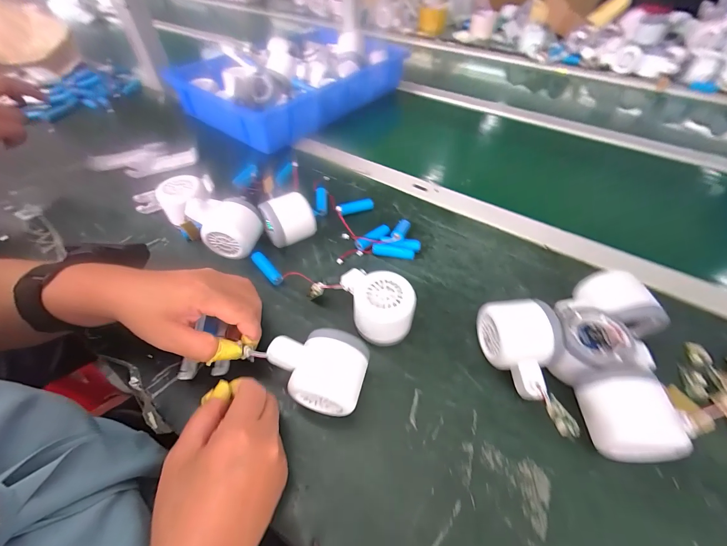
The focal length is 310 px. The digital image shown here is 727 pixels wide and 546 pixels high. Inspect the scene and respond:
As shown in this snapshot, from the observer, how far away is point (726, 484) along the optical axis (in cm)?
24.2

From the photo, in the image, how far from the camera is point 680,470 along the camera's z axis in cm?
24.7

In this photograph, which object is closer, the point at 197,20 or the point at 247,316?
the point at 247,316

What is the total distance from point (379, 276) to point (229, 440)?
183 millimetres

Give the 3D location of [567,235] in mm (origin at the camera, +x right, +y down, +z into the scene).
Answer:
(267, -49, 405)

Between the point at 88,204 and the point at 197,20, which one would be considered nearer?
the point at 88,204

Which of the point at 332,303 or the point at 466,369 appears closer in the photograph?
the point at 466,369

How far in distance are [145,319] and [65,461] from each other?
0.331ft

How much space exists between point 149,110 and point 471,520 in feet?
2.92

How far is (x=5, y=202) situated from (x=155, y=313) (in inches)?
16.38

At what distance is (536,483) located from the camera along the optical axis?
244 mm

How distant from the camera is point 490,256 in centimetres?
39.4

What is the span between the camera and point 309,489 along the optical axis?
24.2 centimetres

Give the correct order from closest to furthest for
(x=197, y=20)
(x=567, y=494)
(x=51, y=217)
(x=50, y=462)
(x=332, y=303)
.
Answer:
(x=50, y=462), (x=567, y=494), (x=332, y=303), (x=51, y=217), (x=197, y=20)

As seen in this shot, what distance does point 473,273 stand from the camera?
378 millimetres

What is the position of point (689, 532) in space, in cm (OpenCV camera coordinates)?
(23.7, 18.8, 22.6)

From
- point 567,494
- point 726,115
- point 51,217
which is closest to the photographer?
point 567,494

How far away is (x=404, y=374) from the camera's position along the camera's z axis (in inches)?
11.88

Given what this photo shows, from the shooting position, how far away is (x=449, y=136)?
73.1 cm

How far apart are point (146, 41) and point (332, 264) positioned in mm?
662

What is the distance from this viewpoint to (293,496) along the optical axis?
0.24 m

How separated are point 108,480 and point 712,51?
1.25 metres

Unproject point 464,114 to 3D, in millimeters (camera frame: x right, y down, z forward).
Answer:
(218, -342, 672)
